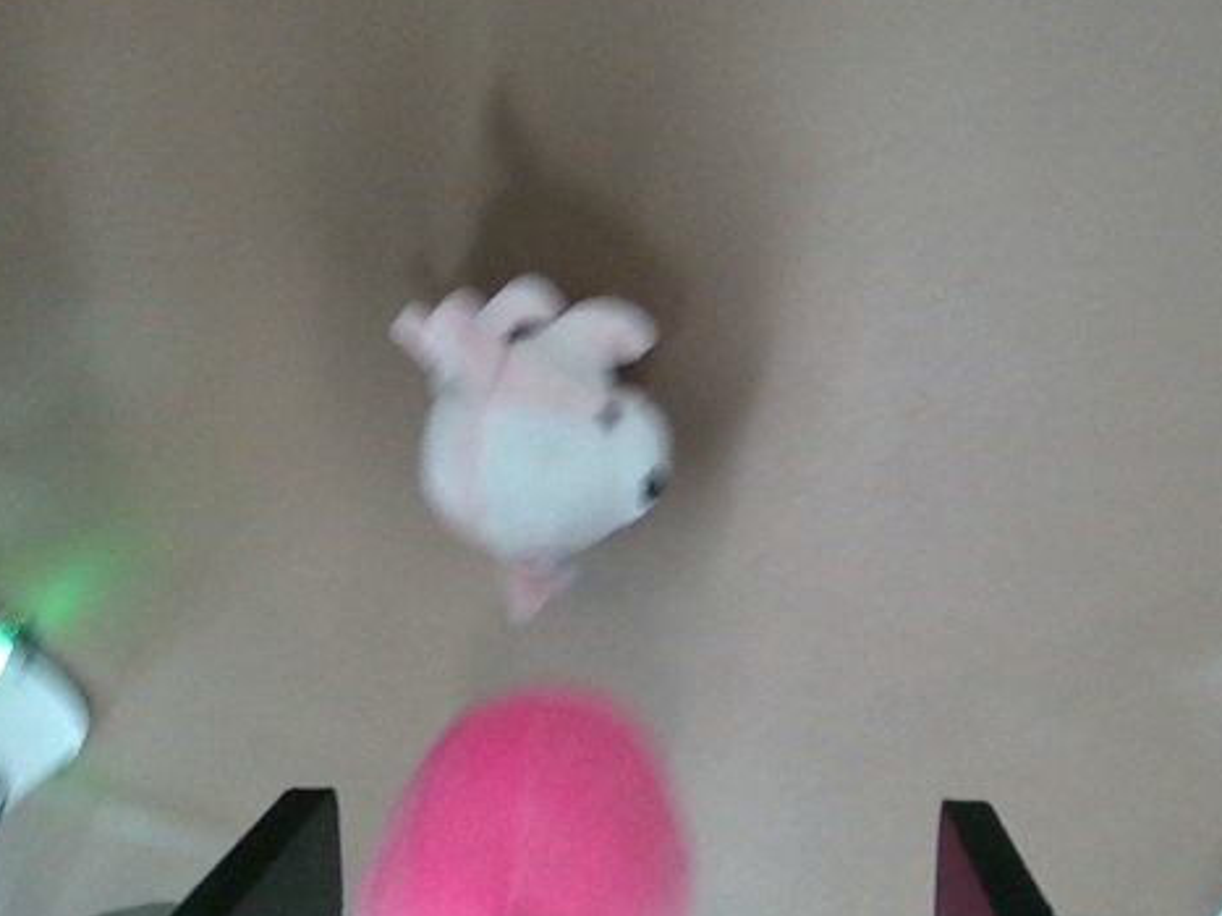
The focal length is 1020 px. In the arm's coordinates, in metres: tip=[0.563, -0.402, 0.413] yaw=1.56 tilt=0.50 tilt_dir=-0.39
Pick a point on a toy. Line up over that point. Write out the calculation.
Toy: pixel (548, 454)
Where the gripper would land: (839, 175)
Error right in the image ≈ -0.142 m
Error up in the image ≈ -0.133 m
Image right, in the arm's axes = (cos(yaw), sin(yaw)) = (cos(1.56), sin(1.56)) = (0.011, 1.000)
Image up, in the arm's axes = (-sin(yaw), cos(yaw)) = (-1.000, 0.011)
Move = error right × image right + error up × image up = -0.142 × (0.011, 1.000) + (-0.133) × (-1.000, 0.011) = (0.131, -0.143) m
Goal = tip + move = (0.563, -0.402) + (0.131, -0.143) = (0.694, -0.545) m
Length of the move = √(0.131² + (-0.143)²) = 0.194 m
Lined up before moving (within 0.02 m)? 0.194 ≥ 0.02, so no
